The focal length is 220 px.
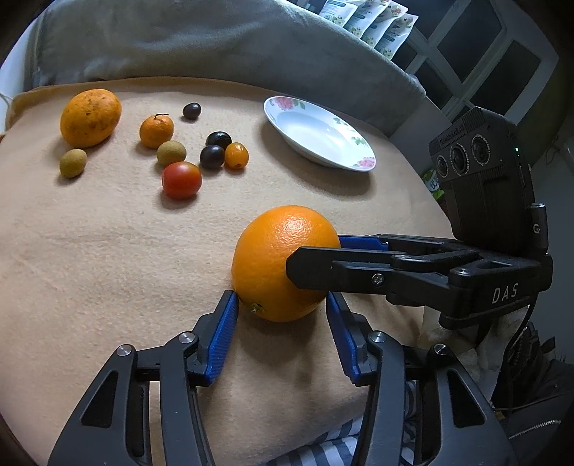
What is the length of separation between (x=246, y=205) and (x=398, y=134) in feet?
1.805

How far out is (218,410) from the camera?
0.300 ft

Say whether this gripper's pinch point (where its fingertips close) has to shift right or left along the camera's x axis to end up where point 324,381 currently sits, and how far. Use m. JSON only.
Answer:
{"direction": "right", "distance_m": 0.028}

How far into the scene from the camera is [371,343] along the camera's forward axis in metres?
0.071

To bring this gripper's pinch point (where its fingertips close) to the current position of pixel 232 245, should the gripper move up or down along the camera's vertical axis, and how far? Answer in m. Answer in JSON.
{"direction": "up", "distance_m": 0.029}

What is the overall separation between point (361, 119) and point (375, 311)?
1.471ft

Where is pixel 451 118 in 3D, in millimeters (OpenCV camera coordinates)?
(1524, -1081, 1320)

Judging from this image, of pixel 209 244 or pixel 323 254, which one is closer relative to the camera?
pixel 323 254

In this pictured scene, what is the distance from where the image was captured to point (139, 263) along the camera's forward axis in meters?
0.120

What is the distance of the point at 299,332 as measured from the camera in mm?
138

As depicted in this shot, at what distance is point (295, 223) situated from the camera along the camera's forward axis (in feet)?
0.372

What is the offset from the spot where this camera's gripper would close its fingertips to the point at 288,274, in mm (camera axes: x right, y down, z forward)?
(3, -19, -37)

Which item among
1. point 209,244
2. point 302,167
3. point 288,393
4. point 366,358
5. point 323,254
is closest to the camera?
point 366,358

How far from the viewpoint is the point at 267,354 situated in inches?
4.81

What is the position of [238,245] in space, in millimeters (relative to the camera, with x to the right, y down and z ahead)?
(-24, 4, 119)

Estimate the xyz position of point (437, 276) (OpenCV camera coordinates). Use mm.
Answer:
(57, 14, 65)

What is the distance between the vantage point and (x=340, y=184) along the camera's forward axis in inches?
10.38

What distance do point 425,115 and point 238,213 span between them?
62.0 cm

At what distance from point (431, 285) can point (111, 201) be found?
202 mm

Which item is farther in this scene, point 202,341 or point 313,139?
point 313,139

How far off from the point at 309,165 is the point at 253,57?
0.205m

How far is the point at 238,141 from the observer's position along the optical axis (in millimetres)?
234

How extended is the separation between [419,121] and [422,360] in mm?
653

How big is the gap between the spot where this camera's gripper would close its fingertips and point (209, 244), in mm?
63

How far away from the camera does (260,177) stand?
0.212 metres

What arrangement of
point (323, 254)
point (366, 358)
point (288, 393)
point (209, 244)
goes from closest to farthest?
point (366, 358) < point (323, 254) < point (288, 393) < point (209, 244)

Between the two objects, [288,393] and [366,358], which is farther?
[288,393]
